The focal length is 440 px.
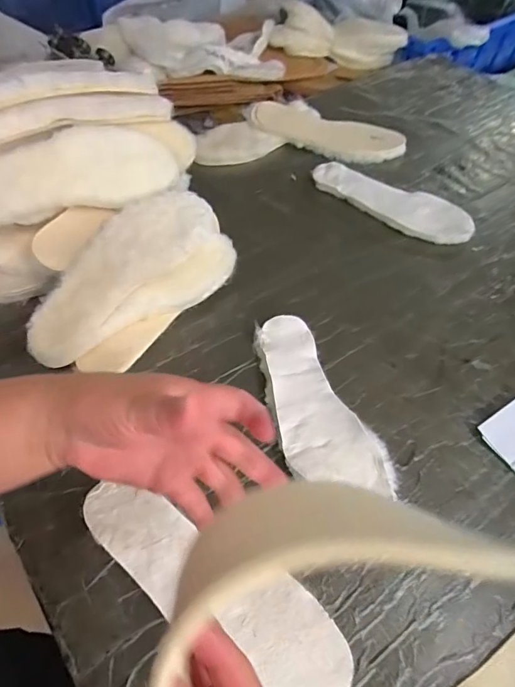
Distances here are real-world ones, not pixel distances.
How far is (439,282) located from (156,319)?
0.407 m

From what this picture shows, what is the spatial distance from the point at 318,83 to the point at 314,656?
102.7cm

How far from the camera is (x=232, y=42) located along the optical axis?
3.343 feet

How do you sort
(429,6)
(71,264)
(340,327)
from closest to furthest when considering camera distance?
1. (71,264)
2. (340,327)
3. (429,6)

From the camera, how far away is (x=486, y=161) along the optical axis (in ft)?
2.646

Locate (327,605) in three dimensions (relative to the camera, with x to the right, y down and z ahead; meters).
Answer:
(0.063, 0.238, 0.398)

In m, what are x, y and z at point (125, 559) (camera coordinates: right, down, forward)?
(-0.120, 0.197, 0.401)

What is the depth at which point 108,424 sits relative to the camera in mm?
240

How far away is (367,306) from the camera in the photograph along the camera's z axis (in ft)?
2.013

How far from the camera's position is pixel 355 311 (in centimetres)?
60.8

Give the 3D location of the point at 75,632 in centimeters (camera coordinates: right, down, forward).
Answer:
(-15.6, 24.8, 37.7)

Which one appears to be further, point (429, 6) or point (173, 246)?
point (429, 6)

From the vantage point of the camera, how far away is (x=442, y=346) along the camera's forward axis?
1.880ft

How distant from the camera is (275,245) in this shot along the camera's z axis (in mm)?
677

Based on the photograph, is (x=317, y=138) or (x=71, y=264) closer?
(x=71, y=264)

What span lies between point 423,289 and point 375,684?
470 mm

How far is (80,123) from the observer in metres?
0.561

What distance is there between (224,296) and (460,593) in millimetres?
429

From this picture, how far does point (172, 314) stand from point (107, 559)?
288 millimetres

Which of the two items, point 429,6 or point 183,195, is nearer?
point 183,195

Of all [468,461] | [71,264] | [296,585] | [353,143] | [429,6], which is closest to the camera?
[296,585]

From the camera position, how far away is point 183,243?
1.797 ft

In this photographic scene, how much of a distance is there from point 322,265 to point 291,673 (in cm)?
49.2
